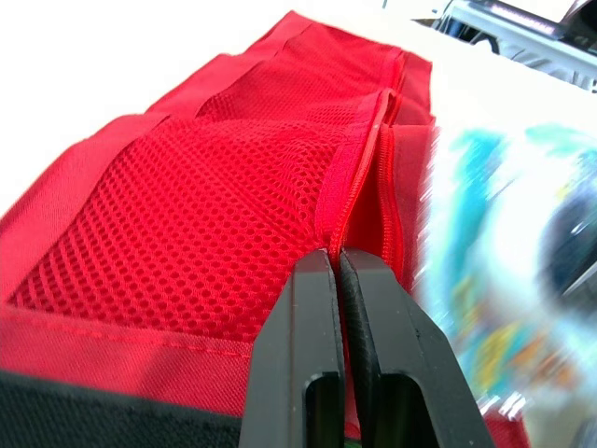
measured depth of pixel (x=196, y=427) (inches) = 3
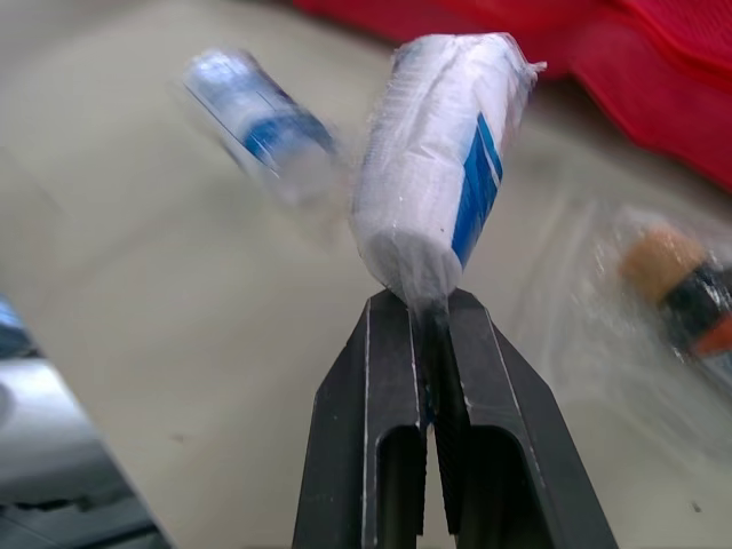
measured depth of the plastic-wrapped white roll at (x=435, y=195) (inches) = 3
